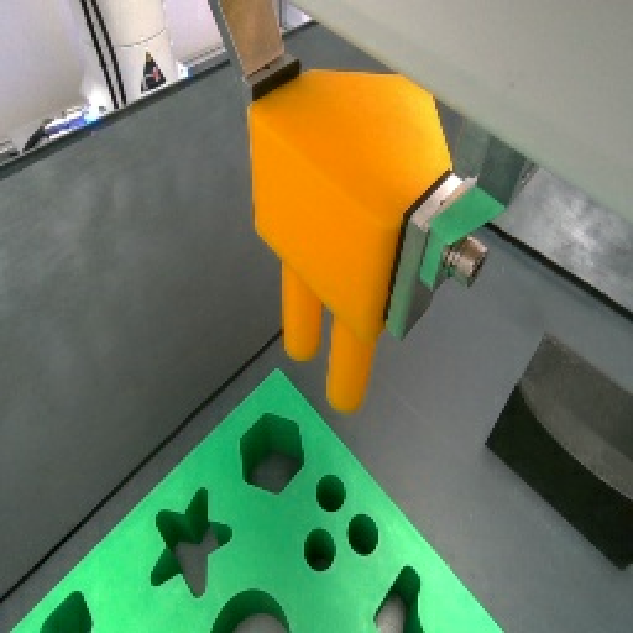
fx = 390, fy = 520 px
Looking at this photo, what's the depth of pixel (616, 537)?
Approximately 30 centimetres
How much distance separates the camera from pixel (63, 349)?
Approximately 32 centimetres
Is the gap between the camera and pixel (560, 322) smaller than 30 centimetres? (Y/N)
N
